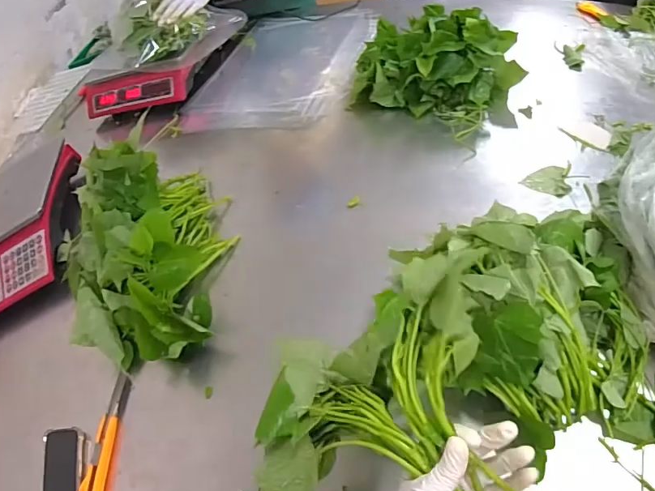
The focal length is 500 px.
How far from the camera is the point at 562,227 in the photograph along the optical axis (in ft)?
1.734

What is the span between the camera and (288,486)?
1.181ft

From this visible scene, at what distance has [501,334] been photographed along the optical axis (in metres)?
0.444

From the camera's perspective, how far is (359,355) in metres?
0.396

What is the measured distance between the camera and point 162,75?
1018 millimetres

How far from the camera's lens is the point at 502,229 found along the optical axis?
1.583 ft

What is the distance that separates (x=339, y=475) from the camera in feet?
1.567

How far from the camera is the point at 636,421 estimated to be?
43.3 cm

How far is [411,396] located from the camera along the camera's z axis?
34.9 cm
